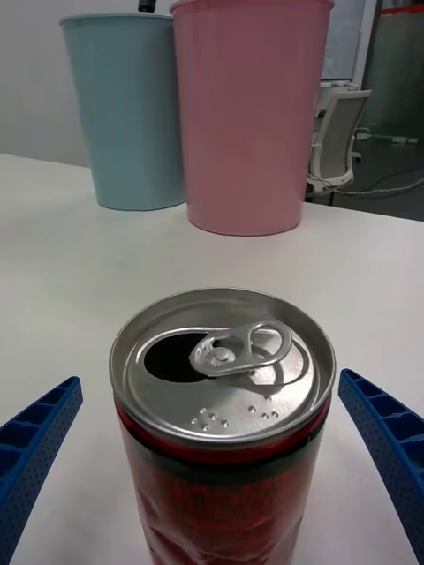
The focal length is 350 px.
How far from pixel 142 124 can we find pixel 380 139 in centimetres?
669.2

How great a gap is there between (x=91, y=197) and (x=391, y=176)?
4.378 m

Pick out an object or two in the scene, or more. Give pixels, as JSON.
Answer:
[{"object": "can", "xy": [221, 424]}]

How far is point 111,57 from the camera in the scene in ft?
1.265

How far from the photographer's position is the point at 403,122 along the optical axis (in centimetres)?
592.0

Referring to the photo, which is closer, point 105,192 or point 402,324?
point 402,324

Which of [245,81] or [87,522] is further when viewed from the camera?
[245,81]

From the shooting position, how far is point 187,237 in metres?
0.399

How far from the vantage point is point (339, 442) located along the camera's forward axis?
173 millimetres

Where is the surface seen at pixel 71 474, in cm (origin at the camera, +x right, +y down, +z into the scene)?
(-6.4, 8.9, 16.1)

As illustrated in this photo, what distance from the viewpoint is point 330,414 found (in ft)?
0.616

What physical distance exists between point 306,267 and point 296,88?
0.171 meters

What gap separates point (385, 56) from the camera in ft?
18.786

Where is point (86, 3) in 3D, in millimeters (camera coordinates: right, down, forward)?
(-542, -1245, 1512)

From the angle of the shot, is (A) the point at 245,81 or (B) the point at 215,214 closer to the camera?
(A) the point at 245,81

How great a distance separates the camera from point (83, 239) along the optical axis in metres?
0.401

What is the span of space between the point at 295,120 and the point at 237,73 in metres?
0.073

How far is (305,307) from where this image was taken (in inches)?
10.85
